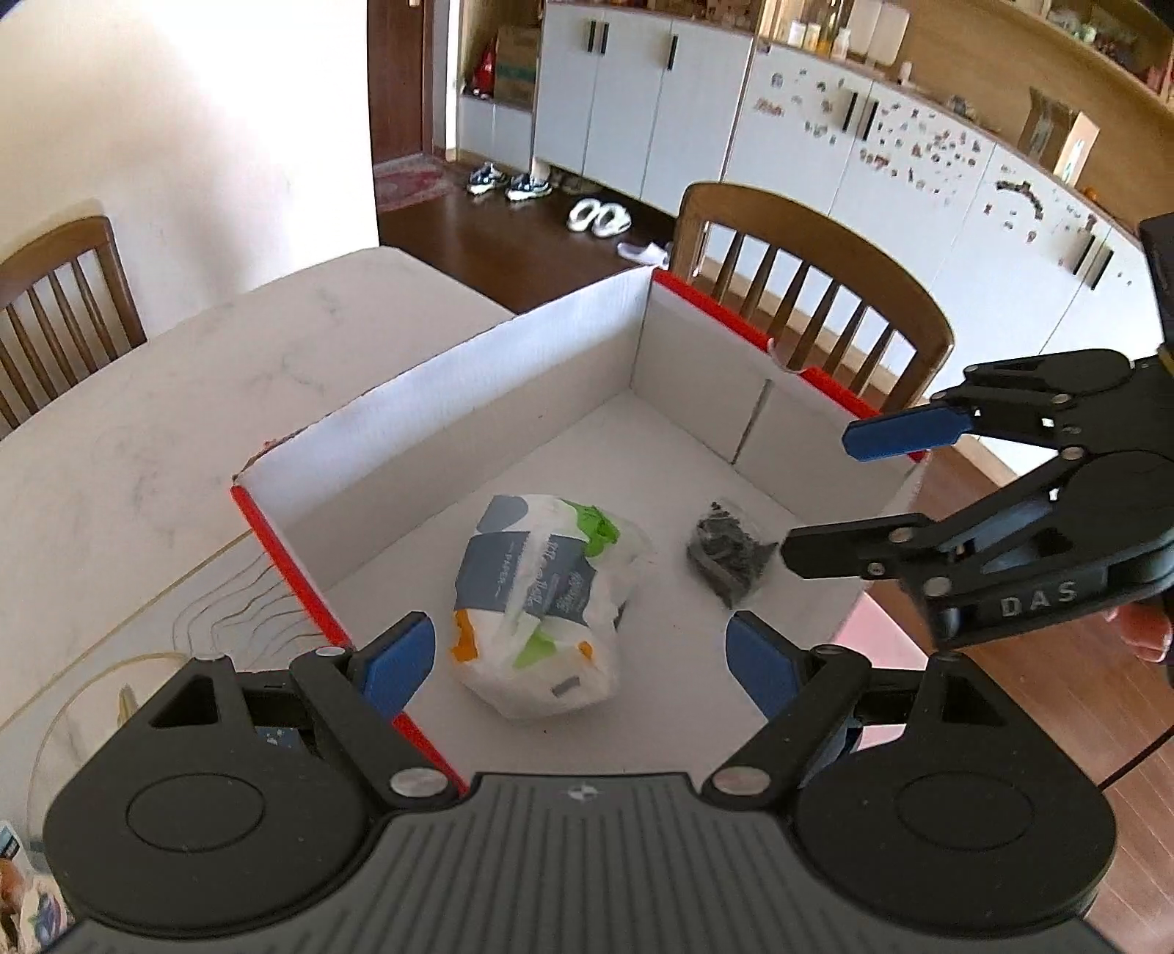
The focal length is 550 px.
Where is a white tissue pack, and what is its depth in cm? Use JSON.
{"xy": [543, 602], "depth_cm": 23.9}
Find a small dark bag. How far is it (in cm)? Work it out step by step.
Location: (726, 550)
Opposite edges: (706, 583), (745, 529)
Size in pixels = √((745 − 706)² + (583 − 529)²) = 67 px
Real size ≈ 3.9 cm
Distance = focal length × real size / size in pixels = 550 × 3.9 / 67 = 32.0 cm
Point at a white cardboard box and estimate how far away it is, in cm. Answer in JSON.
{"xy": [469, 410], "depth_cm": 29.5}
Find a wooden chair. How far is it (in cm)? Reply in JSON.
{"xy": [822, 238], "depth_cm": 66.0}
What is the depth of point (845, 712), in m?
0.073
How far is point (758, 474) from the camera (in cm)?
35.9
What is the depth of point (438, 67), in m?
2.180
